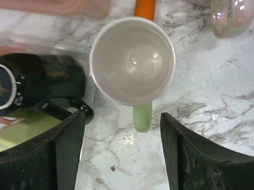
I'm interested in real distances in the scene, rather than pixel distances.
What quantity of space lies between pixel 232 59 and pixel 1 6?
0.268 metres

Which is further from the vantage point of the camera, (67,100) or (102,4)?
(67,100)

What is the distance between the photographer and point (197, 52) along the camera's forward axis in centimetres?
26.7

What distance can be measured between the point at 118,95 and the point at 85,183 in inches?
8.16

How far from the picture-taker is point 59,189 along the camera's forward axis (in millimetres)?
103

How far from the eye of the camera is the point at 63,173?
10.9 centimetres

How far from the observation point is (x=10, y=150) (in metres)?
0.085

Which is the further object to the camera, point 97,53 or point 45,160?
point 97,53

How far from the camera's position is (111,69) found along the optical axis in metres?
0.228

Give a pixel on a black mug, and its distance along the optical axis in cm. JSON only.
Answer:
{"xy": [14, 87], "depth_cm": 19.6}

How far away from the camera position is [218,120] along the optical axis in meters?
0.276

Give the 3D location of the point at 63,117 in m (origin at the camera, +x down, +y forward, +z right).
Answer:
(0.026, 0.237, -0.074)

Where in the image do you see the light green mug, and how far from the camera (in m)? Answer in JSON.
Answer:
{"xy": [132, 61], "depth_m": 0.284}

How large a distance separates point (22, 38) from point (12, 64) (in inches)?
5.50

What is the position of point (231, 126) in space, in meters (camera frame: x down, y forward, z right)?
(0.043, 0.273, 0.143)

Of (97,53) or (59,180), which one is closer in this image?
(59,180)

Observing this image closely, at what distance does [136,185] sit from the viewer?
316mm

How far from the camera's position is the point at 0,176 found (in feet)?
0.190

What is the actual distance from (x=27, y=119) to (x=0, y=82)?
0.068 m
